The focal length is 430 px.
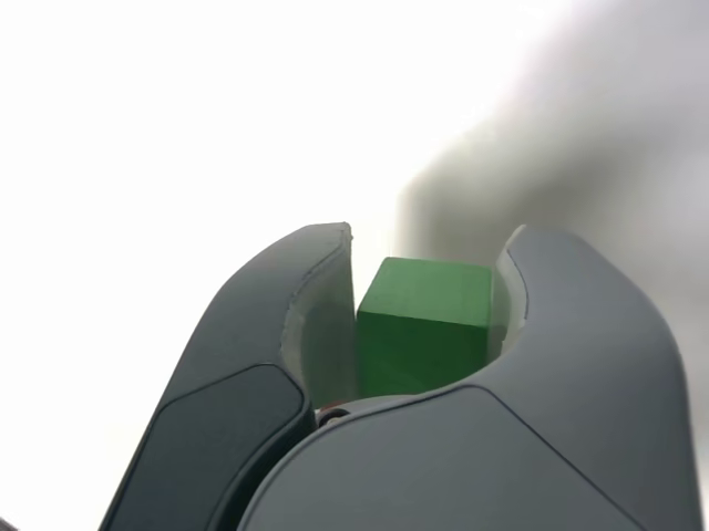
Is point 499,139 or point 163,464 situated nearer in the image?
point 163,464

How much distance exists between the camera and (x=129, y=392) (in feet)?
1.088

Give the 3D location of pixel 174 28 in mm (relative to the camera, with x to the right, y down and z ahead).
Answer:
(-82, -110, 198)

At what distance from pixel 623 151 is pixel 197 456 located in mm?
197

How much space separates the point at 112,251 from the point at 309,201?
13.9 centimetres

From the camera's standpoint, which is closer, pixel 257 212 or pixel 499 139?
pixel 499 139

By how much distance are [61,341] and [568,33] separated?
1.216ft

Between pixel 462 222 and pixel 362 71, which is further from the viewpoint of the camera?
pixel 462 222

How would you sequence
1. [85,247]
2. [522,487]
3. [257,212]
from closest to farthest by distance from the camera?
[522,487] → [257,212] → [85,247]

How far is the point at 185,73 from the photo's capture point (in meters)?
0.207

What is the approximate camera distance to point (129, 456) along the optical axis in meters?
0.372

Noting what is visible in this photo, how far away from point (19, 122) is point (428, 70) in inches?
8.88

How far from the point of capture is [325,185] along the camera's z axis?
21.8cm

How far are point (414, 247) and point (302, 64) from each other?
102 mm

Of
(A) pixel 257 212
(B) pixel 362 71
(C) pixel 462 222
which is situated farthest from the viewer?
(A) pixel 257 212

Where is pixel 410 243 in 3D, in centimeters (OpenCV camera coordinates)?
(3.0, -1.1, 22.3)

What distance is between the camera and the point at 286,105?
20.2 cm

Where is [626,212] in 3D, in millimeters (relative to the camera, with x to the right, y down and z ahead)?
(124, -24, 193)

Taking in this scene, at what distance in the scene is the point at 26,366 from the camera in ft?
1.138

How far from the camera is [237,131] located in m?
0.214

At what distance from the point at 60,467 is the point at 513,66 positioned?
1.617 ft

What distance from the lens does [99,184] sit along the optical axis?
0.816 feet

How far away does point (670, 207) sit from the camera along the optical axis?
0.614 feet
